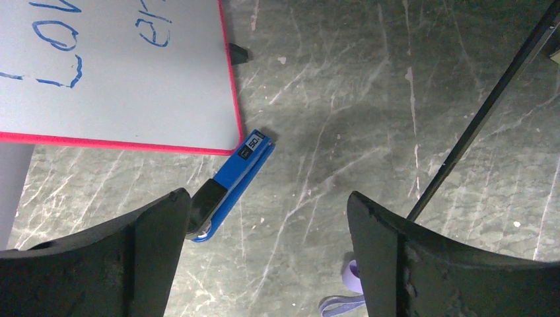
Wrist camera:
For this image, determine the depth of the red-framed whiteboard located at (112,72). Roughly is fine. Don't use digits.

Twenty-six centimetres.

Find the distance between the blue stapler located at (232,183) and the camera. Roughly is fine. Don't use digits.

Thirty-one centimetres.

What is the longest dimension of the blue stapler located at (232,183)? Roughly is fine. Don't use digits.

Fourteen centimetres.

